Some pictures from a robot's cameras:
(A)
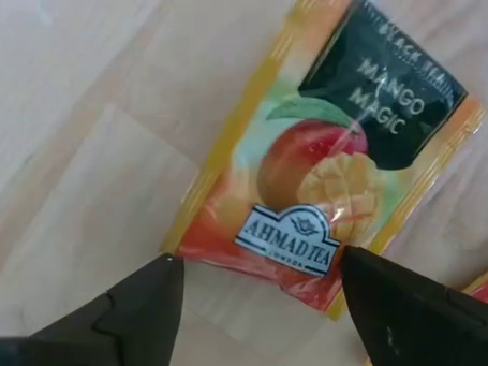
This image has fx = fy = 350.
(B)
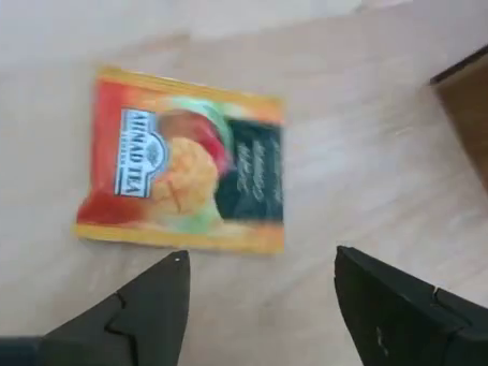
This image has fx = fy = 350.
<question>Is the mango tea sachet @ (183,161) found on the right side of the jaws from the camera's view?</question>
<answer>no</answer>
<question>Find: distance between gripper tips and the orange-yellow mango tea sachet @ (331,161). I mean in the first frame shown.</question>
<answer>Distance is 4.2 cm.</answer>
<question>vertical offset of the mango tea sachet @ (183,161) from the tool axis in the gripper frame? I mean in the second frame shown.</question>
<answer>Looks like 2.4 cm up.</answer>
